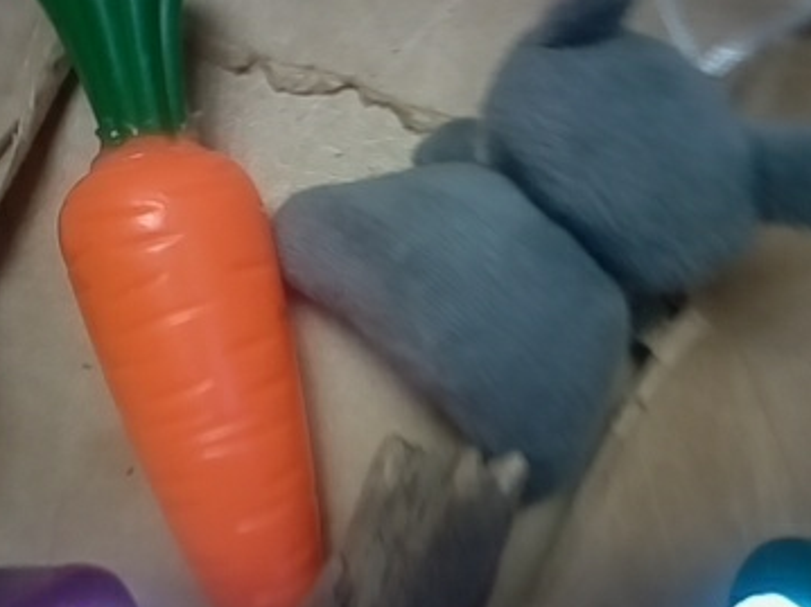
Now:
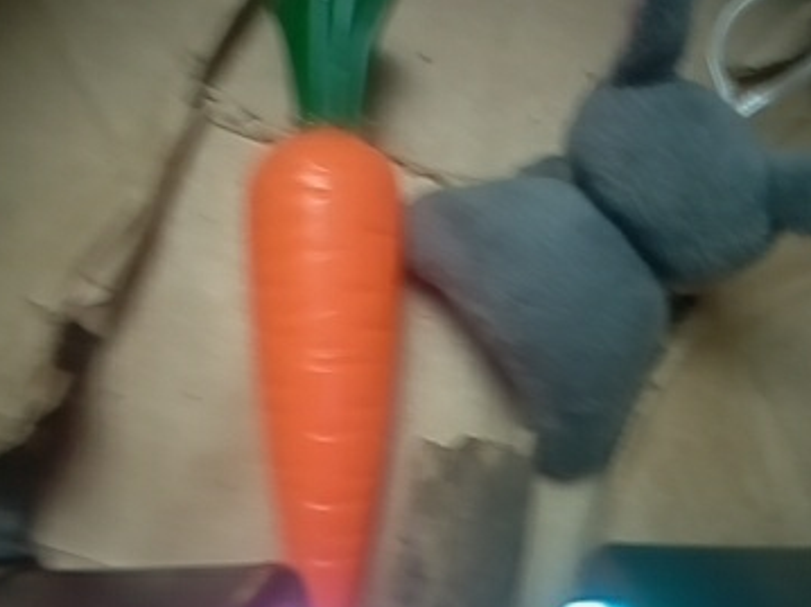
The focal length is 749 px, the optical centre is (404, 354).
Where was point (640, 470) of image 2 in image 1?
[609, 489]
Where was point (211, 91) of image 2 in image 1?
out of view
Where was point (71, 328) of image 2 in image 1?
out of view
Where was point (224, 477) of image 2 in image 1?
[124, 461]
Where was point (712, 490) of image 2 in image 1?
[689, 516]
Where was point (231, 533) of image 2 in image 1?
[131, 526]
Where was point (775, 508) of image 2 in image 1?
[757, 539]
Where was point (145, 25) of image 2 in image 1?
out of view
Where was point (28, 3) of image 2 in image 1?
out of view
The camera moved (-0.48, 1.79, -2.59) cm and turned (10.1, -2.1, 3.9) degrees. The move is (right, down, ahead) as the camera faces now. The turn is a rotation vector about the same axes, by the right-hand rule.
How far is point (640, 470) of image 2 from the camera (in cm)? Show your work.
In image 1: (609, 489)
Lens distortion: small
With the camera's turn undone = (609, 489) rotated by (-10.1, 2.1, -3.9) degrees = (663, 617)
Parallax in y = 617 - 470 = 147 px
Pixels from centre = 617 - 354 = 263 px
Depth = (focal length · move down - pixels from centre · move ahead) / parallax = (749 · 1.79 - 263 · (-2.59)) / 147 = (1340.71 - (-681.17)) / 147 = 2021.88 / 147 = 13.8 cm
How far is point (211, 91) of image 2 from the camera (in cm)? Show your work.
In image 1: out of view, so can't triangulate
Depth by eye ≈ 15.2 cm
